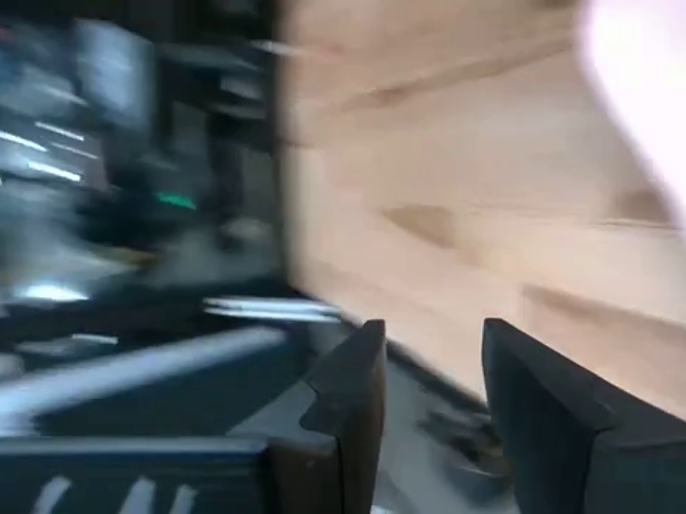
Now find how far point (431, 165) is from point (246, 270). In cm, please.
Around 40.9 cm
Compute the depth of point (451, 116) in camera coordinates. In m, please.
Around 0.324 m
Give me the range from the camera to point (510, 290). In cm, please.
Around 29.0 cm
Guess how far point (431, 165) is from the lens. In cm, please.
Around 35.4 cm
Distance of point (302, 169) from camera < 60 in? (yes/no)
Yes
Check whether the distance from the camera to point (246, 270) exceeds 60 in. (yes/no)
No
